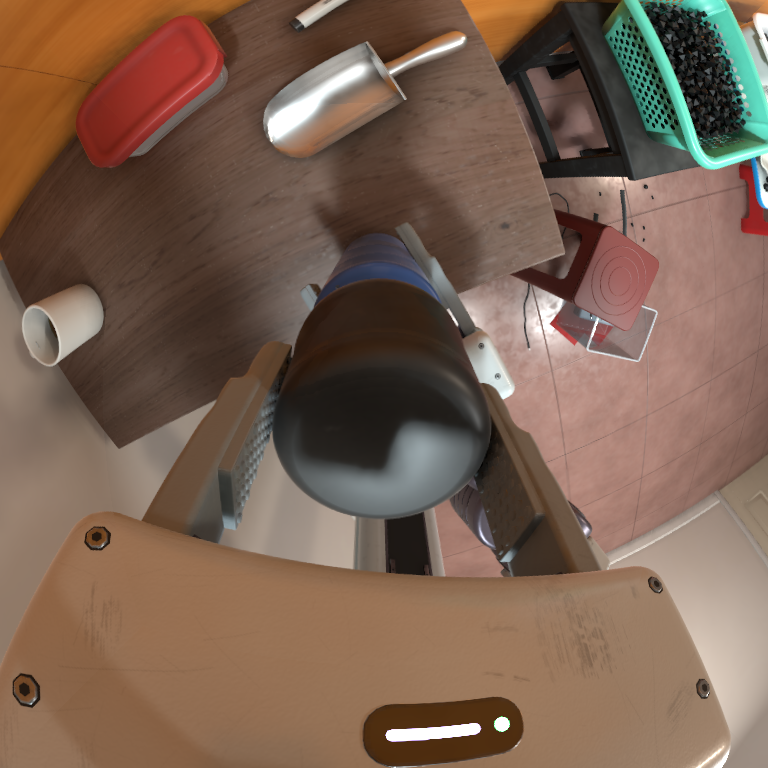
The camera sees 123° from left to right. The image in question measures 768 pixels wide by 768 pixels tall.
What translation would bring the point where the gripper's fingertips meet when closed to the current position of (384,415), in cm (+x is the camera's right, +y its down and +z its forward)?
(0.2, 1.0, -5.0)

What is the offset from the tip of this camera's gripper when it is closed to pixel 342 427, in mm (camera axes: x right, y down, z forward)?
(-10, 14, -48)

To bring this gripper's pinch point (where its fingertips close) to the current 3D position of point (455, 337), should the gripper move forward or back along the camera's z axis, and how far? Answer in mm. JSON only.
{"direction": "back", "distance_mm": 26}

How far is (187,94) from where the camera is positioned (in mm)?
210

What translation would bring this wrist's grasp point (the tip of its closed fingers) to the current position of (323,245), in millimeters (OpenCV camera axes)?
(-61, -143, 205)

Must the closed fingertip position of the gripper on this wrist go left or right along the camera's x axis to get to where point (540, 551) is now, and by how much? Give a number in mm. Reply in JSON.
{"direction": "right", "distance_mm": 41}

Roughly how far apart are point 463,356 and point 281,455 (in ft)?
0.208

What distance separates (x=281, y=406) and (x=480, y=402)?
0.185 feet

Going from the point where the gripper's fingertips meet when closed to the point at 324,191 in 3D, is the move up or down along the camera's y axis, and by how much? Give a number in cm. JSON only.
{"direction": "up", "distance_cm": 19.3}

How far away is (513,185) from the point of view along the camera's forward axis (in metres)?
0.321

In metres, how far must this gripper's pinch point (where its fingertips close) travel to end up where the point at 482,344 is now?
0.117

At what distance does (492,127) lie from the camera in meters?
0.290

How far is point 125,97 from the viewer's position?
0.200 m

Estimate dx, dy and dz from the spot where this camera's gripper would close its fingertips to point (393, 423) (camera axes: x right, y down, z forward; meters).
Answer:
(0.004, 0.012, -0.048)

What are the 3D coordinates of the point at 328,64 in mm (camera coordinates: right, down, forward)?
(-51, -292, 233)

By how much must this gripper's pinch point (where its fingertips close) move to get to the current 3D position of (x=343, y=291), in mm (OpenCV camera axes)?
(-14, -35, -10)

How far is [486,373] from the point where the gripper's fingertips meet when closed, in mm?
121

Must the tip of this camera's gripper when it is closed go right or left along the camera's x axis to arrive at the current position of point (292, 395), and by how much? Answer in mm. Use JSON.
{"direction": "left", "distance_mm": 23}

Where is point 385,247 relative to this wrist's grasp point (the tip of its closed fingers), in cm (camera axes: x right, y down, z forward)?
(0.3, -9.2, 8.8)

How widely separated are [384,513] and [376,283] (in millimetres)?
85
